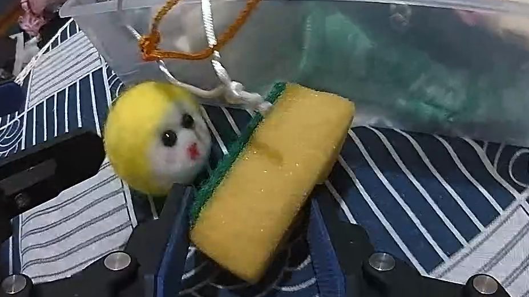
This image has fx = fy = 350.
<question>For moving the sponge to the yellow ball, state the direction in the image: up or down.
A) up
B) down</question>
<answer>A</answer>
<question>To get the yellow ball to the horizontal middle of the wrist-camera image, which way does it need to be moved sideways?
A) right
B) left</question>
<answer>A</answer>
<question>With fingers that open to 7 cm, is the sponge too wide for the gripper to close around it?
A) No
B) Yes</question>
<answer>A</answer>
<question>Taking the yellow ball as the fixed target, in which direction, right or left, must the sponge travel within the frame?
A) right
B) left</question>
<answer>B</answer>
